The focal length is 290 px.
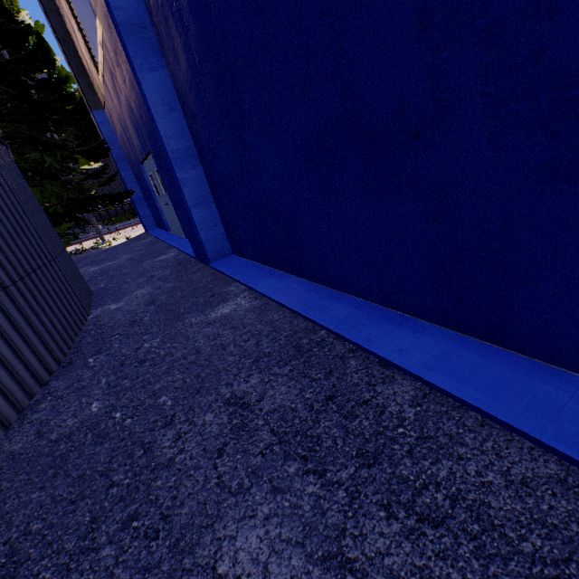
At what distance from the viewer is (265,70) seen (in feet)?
8.25

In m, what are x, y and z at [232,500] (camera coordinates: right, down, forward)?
(-0.28, 1.03, 1.41)

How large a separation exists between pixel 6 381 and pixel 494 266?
3.87m

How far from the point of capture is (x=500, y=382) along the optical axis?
5.16 ft

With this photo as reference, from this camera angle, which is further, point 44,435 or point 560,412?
point 44,435

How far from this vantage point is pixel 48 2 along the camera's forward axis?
1034cm

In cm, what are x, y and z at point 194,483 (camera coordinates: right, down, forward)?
(-51, 104, 155)

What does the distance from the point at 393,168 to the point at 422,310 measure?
3.42 ft

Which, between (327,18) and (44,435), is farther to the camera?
(44,435)

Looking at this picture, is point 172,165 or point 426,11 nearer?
point 426,11

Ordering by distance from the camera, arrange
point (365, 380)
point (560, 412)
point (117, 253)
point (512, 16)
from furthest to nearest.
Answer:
point (117, 253) > point (365, 380) > point (560, 412) > point (512, 16)

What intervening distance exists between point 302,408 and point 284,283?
1.98 metres

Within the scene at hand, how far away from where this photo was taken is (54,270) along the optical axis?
4.06 m

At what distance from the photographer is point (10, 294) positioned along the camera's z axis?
2914 millimetres

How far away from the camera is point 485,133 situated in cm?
138

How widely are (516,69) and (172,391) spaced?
2780mm

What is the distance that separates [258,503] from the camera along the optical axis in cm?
137

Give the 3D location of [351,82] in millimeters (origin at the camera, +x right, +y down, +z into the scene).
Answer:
(400, -1334, 1868)

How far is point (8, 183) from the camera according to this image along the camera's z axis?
150 inches

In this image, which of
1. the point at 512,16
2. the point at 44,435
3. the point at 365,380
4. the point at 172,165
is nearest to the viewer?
the point at 512,16

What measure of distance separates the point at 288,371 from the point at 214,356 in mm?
791

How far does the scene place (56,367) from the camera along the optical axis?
3189 millimetres

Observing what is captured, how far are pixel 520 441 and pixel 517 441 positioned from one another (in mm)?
14
